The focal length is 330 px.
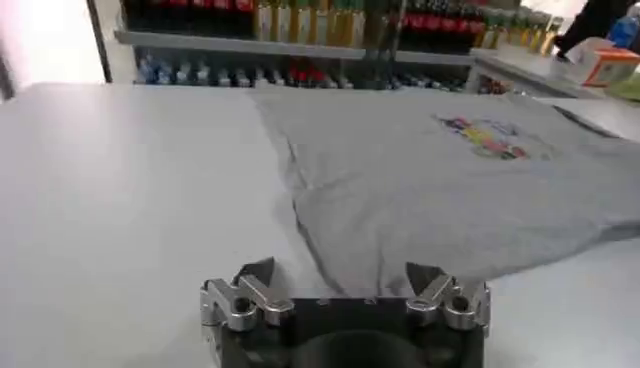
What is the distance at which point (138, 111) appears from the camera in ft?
1.377

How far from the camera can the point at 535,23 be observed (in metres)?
1.479

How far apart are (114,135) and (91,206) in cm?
13.3

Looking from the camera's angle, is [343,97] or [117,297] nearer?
[117,297]

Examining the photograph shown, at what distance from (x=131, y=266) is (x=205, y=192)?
0.307 feet

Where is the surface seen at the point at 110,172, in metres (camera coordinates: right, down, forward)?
(-0.195, -0.015, 0.303)

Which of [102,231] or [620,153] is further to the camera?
[620,153]

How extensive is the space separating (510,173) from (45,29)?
6.488 ft

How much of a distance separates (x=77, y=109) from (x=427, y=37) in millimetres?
1362

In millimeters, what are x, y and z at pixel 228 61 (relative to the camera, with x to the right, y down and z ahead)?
(-404, -553, 1436)

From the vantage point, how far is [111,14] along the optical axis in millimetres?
1086

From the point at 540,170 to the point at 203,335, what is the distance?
1.378 ft

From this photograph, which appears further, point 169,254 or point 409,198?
point 409,198

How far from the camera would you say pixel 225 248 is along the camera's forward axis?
240 millimetres

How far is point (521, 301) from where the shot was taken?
0.229 meters

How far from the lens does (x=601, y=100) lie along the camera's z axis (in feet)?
2.637

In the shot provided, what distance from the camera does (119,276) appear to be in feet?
0.686

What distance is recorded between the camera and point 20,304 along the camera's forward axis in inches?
7.34

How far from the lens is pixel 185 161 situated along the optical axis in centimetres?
33.4

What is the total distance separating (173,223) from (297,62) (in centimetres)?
131.3

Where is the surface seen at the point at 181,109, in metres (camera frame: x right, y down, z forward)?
(-0.186, -0.105, 0.437)

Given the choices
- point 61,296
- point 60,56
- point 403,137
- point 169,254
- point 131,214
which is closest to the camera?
point 61,296

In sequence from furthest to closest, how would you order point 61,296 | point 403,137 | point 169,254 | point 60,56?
point 60,56 > point 403,137 > point 169,254 > point 61,296
